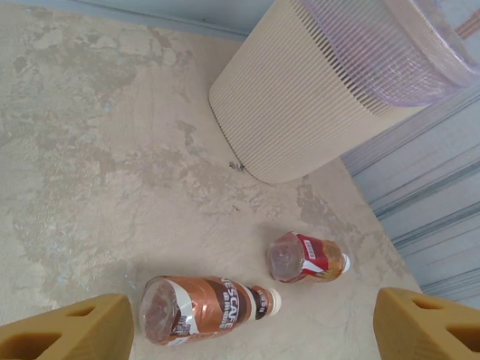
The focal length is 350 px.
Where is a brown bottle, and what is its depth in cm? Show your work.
Pixel: (183, 309)
Edge pixels: (209, 277), (209, 336)
Apparent span = 336 - 277 = 59 px
Real span ≈ 5.2 cm
Distance from the camera = focal length · real span / apparent span = 350 · 5.2 / 59 = 30.8 cm
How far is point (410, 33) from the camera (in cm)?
33.8
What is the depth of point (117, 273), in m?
0.335
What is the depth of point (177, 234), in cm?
40.1
